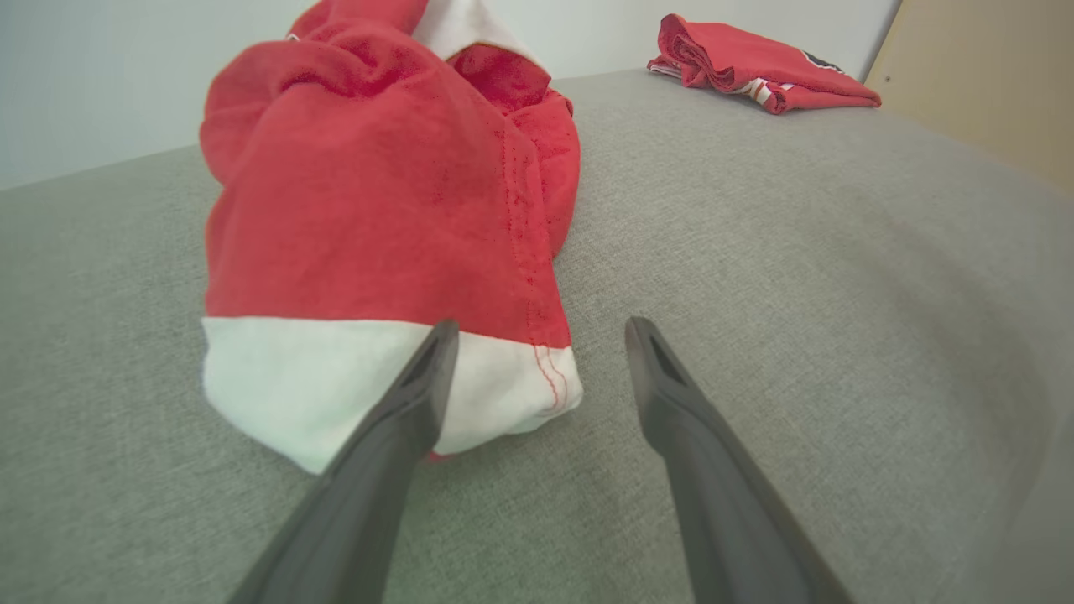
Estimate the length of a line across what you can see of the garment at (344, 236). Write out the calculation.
Real size ≈ 13.7 cm
Opposite edges: (205, 238), (568, 233)
Size in pixels = sqrt((568 - 205)^2 + (238 - 233)^2) = 363 px
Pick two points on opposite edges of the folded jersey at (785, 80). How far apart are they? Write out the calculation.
Real size ≈ 23.6 cm
Opposite edges: (657, 40), (870, 107)
Size in pixels = sqrt((870 - 657)^2 + (107 - 40)^2) = 223 px
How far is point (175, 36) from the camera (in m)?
0.375
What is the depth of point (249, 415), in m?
0.100
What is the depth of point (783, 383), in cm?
16.2
